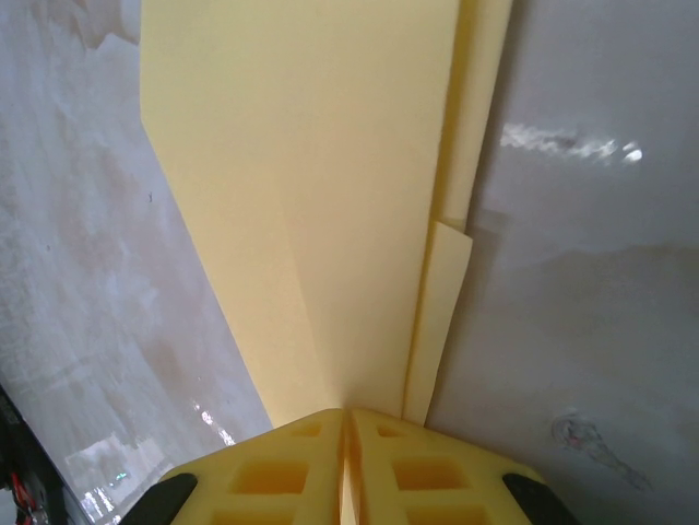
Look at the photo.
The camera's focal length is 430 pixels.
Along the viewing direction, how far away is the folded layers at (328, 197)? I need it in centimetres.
About 8.3 centimetres.
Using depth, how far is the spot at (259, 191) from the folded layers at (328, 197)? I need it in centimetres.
About 2.1 centimetres.
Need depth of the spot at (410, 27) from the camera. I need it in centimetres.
About 6.5 centimetres.
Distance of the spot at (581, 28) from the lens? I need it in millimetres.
About 52 millimetres.
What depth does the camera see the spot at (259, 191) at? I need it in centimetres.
About 9.7 centimetres.
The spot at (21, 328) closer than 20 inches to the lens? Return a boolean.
True
